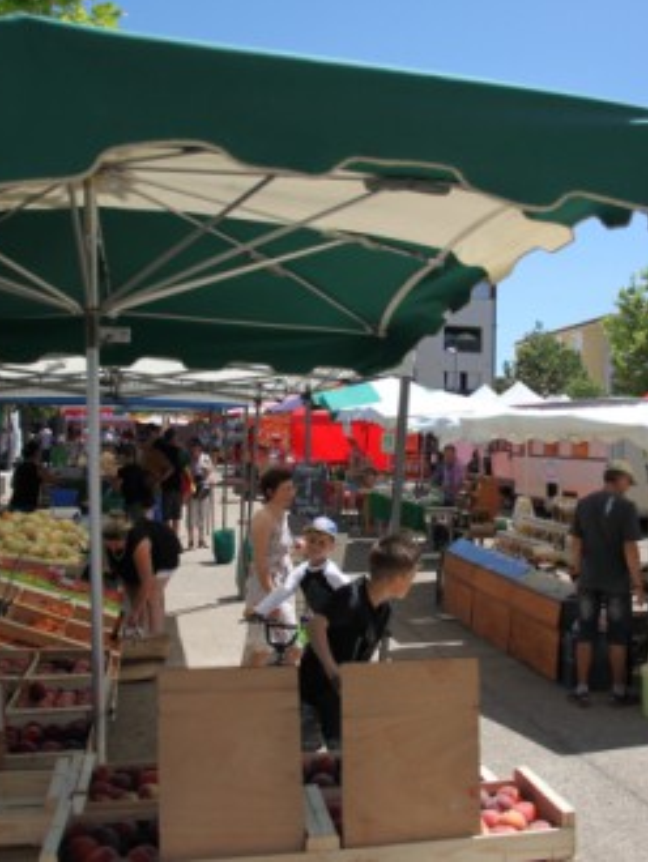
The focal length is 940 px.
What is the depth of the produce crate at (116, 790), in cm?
320.1
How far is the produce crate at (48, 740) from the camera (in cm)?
428.9
